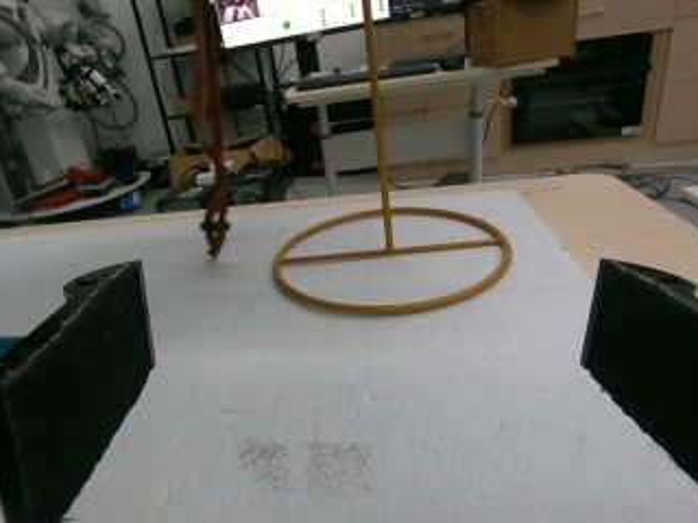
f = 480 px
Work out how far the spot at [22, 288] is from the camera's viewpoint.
0.356 m.
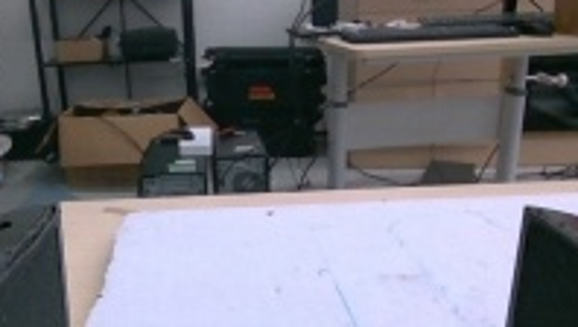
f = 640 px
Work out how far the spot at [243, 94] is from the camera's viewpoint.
2.786 m.
